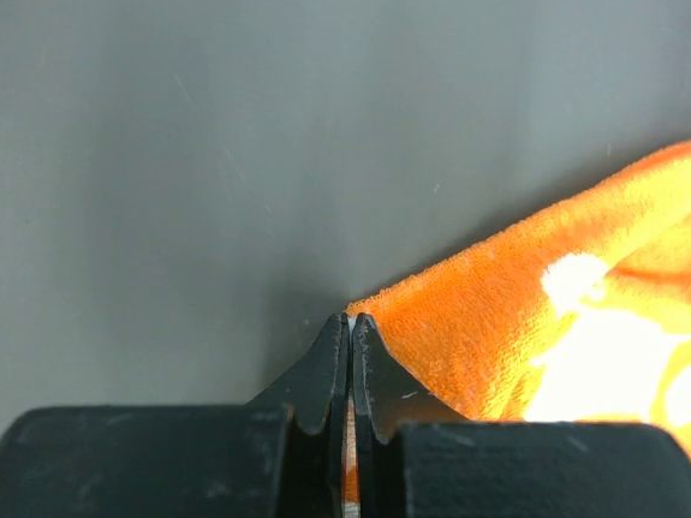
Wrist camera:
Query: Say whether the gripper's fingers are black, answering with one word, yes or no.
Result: Yes
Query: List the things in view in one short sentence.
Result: An orange towel lies on a plain grey surface, with black gripper fingers at the bottom edge.
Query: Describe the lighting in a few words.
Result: Bright, with overexposed patches at the right.
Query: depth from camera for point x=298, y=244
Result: About 14.3 centimeters.
